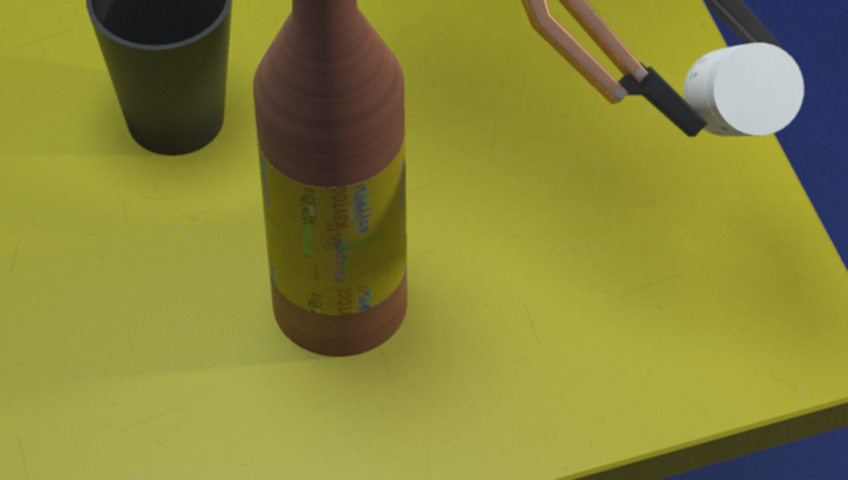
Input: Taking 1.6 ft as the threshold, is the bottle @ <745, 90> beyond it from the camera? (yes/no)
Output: yes
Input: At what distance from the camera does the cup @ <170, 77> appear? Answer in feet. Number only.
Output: 4.5
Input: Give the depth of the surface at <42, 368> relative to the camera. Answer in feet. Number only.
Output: 4.4
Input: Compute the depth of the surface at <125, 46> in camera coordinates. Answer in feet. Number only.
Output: 4.4
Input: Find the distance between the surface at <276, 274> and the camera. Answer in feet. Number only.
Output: 4.3
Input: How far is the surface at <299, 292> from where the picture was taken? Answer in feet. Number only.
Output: 4.3
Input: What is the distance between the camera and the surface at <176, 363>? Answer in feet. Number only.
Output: 4.4
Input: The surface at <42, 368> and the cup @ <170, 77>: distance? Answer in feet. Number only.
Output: 0.6
